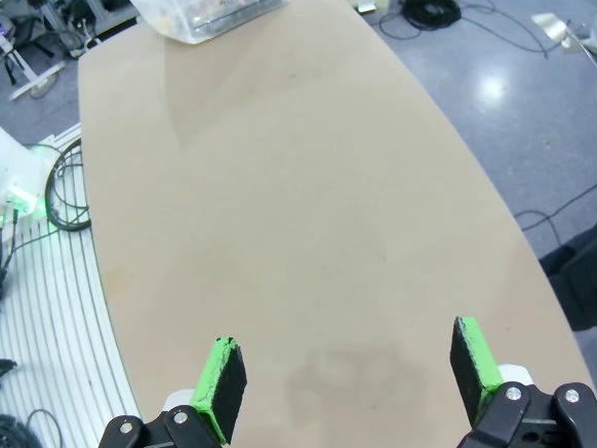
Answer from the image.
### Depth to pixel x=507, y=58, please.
1.45 m

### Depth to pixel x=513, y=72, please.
1.41 m

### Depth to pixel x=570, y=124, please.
1.29 m

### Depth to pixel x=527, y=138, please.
1.28 m

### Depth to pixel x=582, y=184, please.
1.18 m

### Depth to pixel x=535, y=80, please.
1.39 m

